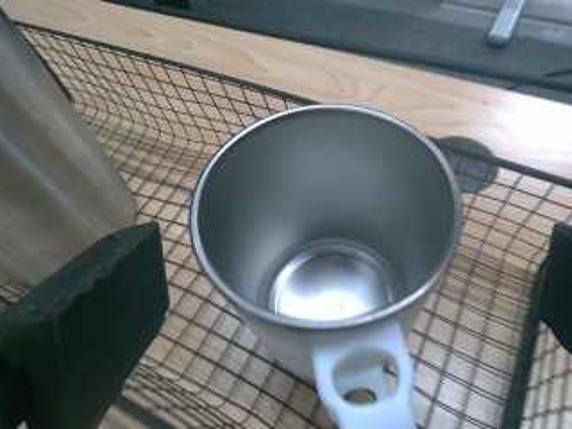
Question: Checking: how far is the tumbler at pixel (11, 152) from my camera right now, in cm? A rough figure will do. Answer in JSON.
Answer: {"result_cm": 18}

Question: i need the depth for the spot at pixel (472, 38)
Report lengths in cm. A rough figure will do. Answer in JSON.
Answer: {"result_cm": 130}

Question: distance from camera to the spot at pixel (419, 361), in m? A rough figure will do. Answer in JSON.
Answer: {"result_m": 0.19}

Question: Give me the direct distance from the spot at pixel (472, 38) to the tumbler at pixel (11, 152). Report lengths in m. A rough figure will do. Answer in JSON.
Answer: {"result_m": 1.49}

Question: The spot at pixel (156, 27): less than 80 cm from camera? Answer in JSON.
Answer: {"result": true}

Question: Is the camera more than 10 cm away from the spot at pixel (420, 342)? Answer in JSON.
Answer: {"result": true}

